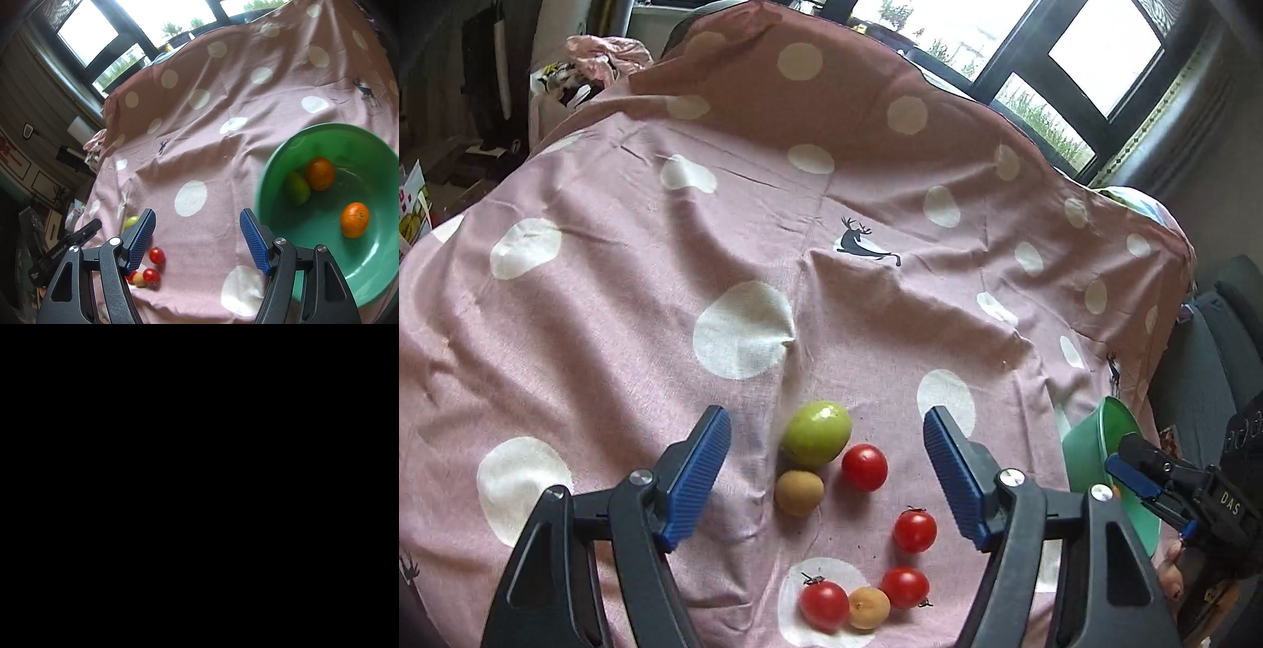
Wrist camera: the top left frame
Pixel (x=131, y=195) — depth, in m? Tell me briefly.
Pixel (x=131, y=195) has a depth from the camera of 0.333 m.

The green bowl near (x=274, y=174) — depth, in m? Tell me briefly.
The green bowl near (x=274, y=174) has a depth from the camera of 0.161 m.

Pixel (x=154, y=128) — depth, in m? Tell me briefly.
Pixel (x=154, y=128) has a depth from the camera of 0.517 m.

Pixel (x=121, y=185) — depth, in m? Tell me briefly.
Pixel (x=121, y=185) has a depth from the camera of 0.380 m.

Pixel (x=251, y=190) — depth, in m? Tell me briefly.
Pixel (x=251, y=190) has a depth from the camera of 0.196 m.

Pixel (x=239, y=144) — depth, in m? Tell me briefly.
Pixel (x=239, y=144) has a depth from the camera of 0.260 m.

